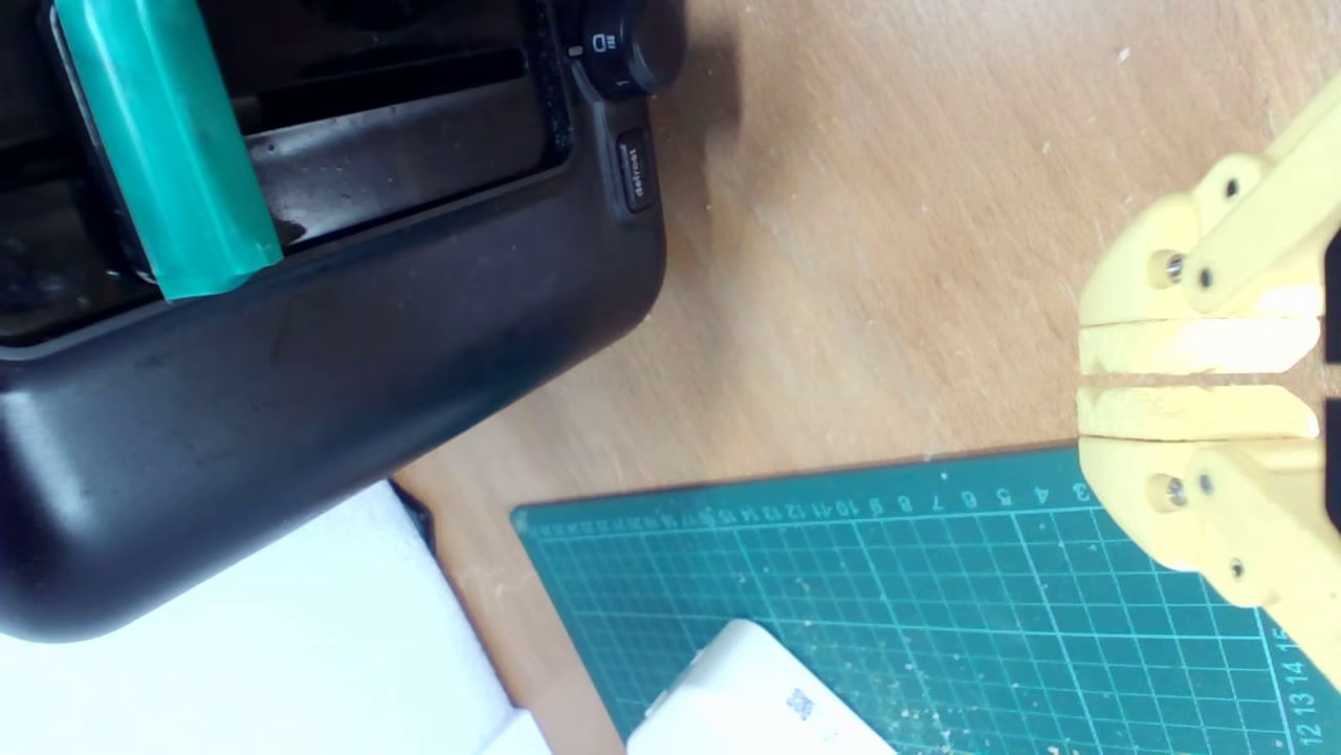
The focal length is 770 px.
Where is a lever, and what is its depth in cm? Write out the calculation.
Position in the image: (168, 146)
Edge pixels: (102, 159), (233, 113)
Size in pixels = √((233 - 102)² + (159 - 113)²) = 139 px
Physical size ≈ 2.9 cm
Distance = focal length × physical size / size in pixels = 770 × 2.9 / 139 = 16.1 cm
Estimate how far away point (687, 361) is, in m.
0.398
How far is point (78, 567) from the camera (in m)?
0.180
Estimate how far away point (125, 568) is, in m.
0.189
